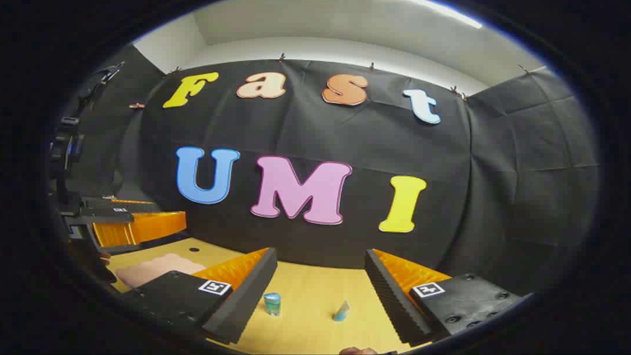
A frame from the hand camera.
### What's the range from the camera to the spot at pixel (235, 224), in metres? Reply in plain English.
The camera sees the spot at pixel (235, 224) at a depth of 0.702 metres.

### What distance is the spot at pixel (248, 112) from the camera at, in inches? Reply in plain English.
Seen from the camera, the spot at pixel (248, 112) lies at a depth of 26.5 inches.

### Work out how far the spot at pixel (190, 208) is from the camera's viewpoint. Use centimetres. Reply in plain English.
The range from the camera to the spot at pixel (190, 208) is 68.9 centimetres.

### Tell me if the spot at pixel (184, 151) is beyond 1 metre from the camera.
no

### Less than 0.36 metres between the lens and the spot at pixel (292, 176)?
no

